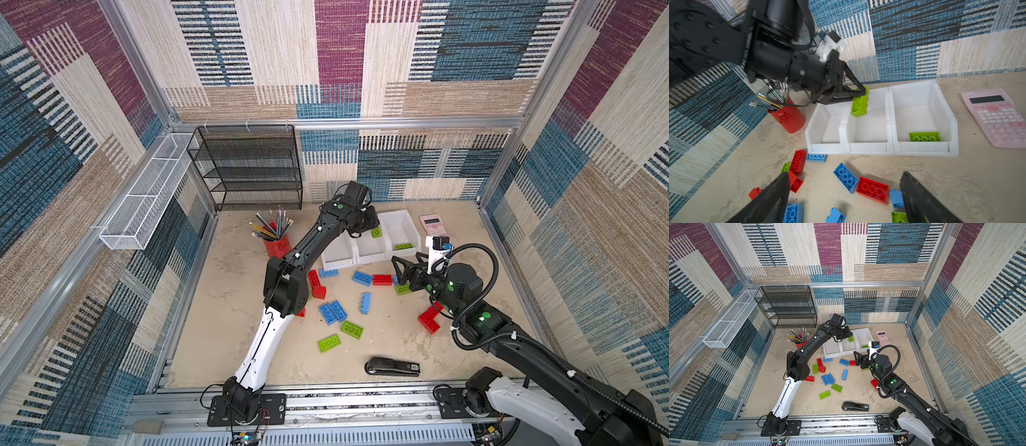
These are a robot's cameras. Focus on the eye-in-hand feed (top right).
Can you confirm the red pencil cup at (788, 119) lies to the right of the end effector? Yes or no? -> No.
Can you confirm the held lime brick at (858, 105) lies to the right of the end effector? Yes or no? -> Yes.
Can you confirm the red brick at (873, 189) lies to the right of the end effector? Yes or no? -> Yes.
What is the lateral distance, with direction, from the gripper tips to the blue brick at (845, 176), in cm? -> Right by 0.4 centimetres.
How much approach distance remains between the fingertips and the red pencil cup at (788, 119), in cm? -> ~34.3 centimetres.
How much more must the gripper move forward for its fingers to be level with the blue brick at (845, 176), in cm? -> ~14.5 centimetres.
